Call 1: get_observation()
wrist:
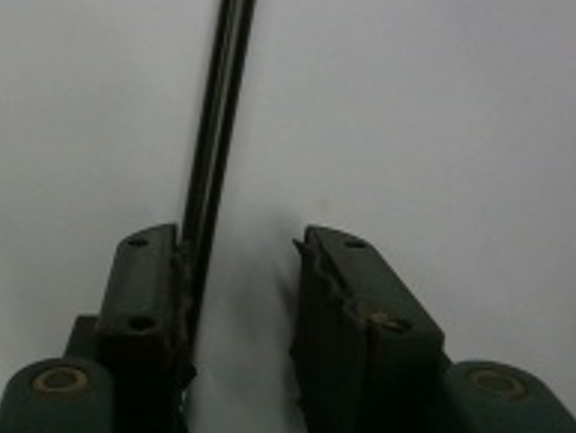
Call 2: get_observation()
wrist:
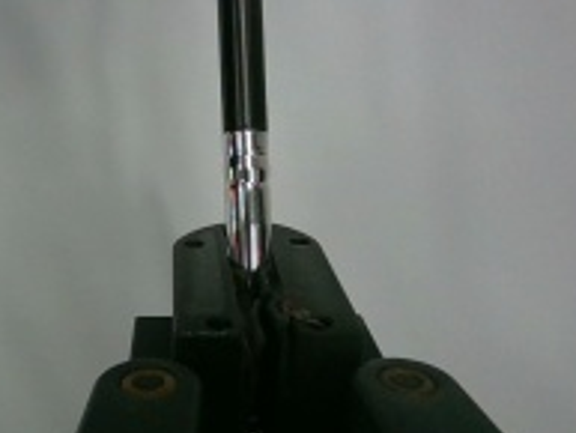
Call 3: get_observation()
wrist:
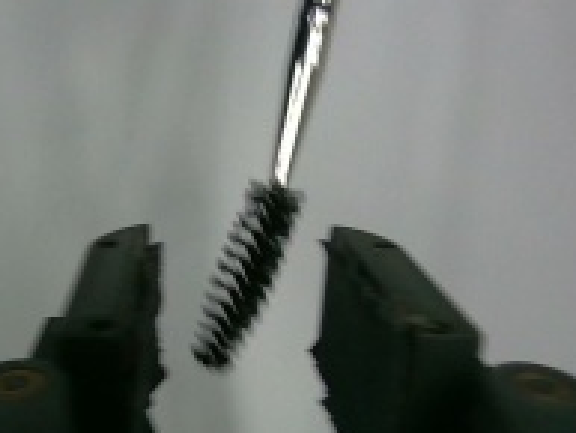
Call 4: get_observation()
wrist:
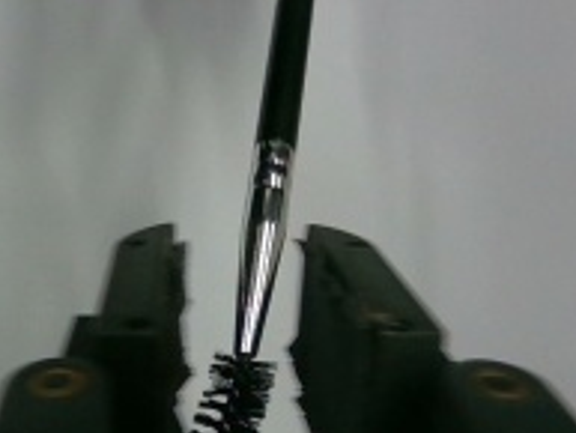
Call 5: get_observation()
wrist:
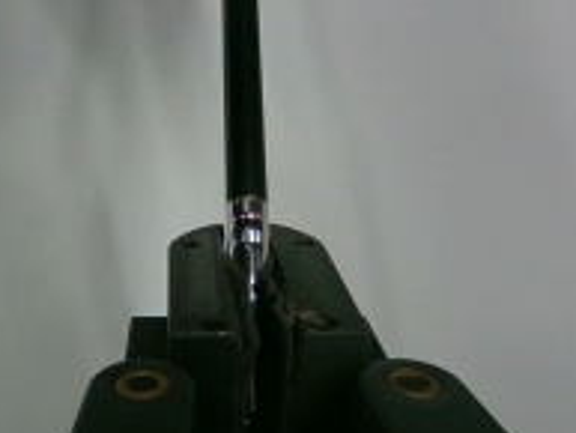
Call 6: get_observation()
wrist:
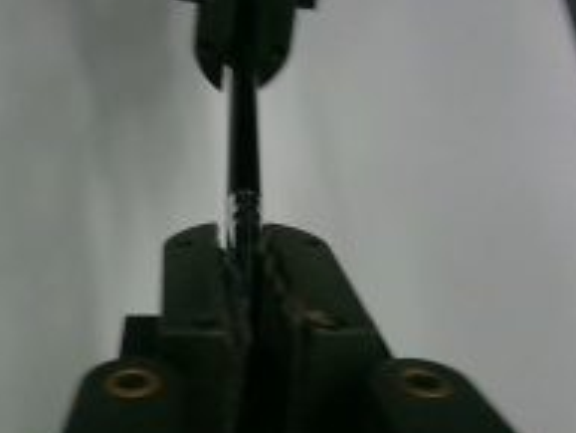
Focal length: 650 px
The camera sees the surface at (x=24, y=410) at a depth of 19.1 cm.
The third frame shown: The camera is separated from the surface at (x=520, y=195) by 18.4 cm.
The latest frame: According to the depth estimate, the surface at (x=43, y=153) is 21.4 cm from the camera.
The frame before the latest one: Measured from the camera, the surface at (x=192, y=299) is 8.5 cm away.
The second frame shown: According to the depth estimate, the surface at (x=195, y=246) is 10.7 cm from the camera.
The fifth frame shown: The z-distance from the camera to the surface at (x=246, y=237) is 9.9 cm.
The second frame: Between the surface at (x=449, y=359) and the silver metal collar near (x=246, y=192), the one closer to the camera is the silver metal collar near (x=246, y=192).
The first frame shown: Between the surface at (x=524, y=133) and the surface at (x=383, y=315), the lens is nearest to the surface at (x=383, y=315).
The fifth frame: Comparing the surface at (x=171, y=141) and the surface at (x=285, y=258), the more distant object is the surface at (x=171, y=141).
